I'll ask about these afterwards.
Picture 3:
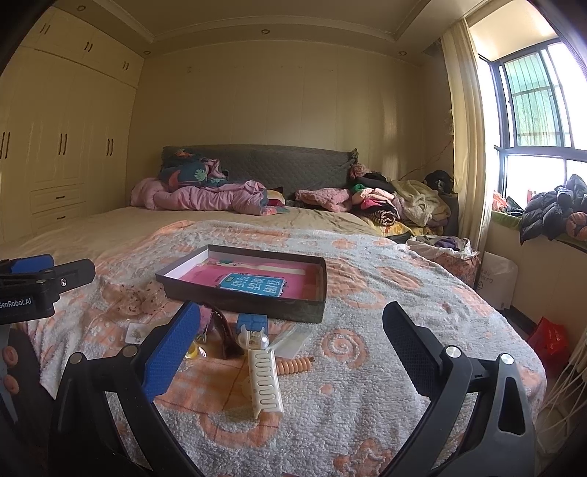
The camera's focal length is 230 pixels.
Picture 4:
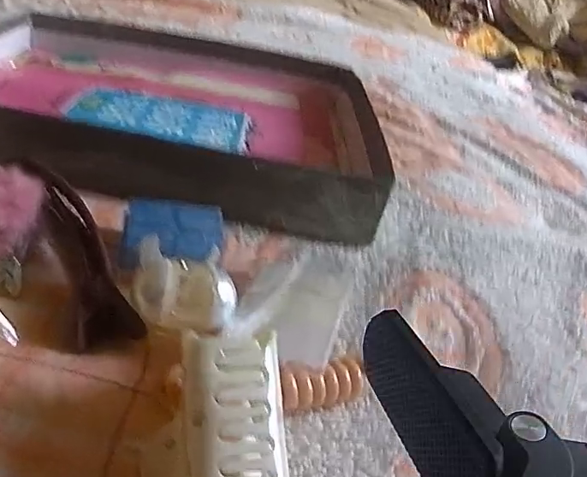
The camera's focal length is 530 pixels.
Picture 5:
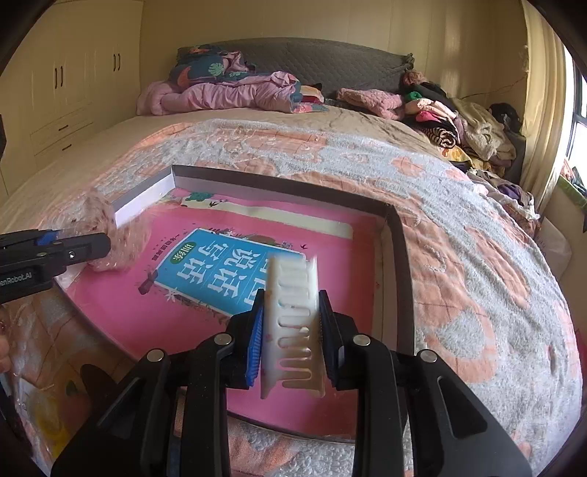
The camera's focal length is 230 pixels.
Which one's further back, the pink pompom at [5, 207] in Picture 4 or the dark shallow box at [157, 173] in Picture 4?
dark shallow box
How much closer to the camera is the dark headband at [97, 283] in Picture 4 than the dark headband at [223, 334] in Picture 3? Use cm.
9.0
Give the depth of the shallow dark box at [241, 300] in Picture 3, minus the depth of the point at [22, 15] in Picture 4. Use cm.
-6.0
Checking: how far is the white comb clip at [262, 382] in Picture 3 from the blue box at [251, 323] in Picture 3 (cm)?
11.1
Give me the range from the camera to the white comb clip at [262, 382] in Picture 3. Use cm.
18.0
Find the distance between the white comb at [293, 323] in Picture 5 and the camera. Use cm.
9.8
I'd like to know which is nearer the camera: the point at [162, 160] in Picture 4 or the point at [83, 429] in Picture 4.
point at [83, 429] in Picture 4
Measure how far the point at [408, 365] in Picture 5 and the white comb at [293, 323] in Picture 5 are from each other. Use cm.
5.4
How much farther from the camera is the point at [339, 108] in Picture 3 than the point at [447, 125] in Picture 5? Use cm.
115.9
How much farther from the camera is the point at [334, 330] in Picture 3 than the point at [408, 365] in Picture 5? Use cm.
24.4
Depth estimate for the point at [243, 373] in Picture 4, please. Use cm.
13.9
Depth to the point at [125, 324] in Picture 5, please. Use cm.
13.2
